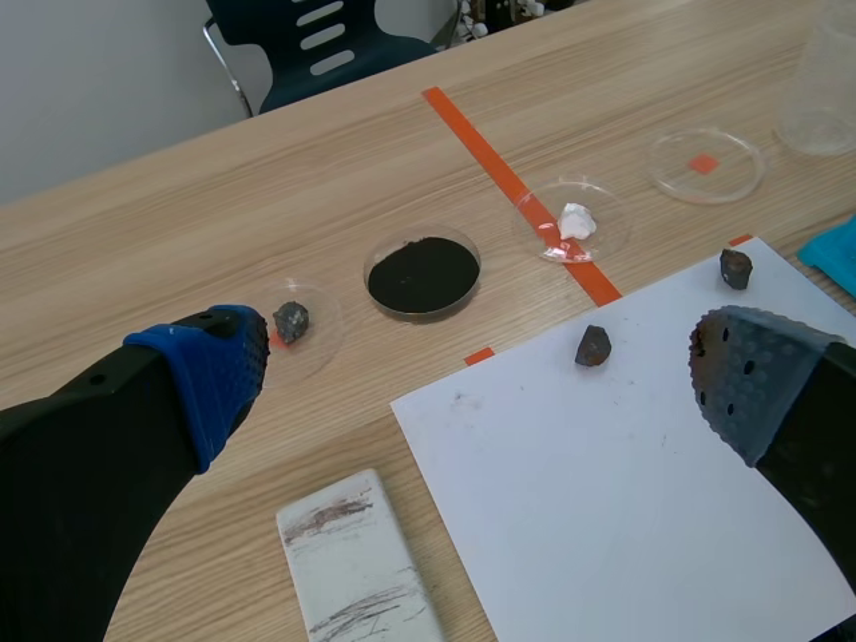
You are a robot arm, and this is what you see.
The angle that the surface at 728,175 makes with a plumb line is 90 deg.
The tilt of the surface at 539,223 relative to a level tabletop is 1 deg.
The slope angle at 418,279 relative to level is 2 deg.
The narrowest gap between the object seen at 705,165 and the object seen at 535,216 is 3.7 cm.
